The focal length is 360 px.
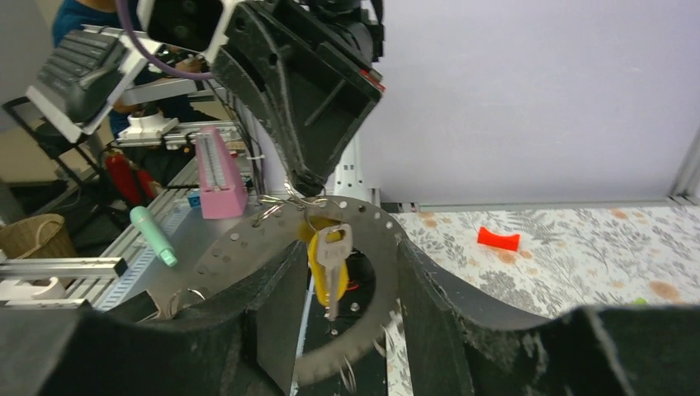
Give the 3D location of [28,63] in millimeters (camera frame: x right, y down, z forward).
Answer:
(-1746, -743, 1900)

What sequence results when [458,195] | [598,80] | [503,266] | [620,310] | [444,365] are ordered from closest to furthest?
[620,310] → [444,365] → [503,266] → [598,80] → [458,195]

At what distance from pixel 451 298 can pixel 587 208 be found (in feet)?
2.823

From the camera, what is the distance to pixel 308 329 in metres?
0.550

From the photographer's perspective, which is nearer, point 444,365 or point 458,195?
point 444,365

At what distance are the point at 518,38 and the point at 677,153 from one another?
1.578 feet

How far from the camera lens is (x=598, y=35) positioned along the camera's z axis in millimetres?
691

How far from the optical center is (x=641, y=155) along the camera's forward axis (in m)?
0.818

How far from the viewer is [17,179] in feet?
7.445

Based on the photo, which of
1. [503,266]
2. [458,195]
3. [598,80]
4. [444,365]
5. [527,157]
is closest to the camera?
[444,365]

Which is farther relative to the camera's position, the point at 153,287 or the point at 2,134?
the point at 2,134

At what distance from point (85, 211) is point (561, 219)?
2752mm

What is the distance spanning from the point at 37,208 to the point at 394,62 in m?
2.468

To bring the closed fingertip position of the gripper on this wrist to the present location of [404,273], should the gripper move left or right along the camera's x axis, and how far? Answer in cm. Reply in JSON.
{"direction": "right", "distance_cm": 1.8}

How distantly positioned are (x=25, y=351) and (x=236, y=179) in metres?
0.844

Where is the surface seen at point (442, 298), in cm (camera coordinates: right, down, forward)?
(2.1, 2.3, 8.4)

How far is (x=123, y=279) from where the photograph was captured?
2.211ft

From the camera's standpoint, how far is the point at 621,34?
688 millimetres

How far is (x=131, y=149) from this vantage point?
1305 millimetres

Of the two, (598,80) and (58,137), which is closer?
(598,80)

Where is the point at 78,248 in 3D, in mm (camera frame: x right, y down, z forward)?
(-1632, 276, 2092)

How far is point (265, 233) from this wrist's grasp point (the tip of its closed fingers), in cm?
4.7

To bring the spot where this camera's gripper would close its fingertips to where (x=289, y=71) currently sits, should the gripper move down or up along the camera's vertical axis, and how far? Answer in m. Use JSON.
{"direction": "up", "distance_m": 0.097}

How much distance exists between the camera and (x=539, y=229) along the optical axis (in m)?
0.732

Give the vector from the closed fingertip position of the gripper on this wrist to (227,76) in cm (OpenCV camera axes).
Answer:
(-7.9, -9.8, 7.4)

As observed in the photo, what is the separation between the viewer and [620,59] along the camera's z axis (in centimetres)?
71.2

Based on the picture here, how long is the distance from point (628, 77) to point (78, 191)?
2900 mm
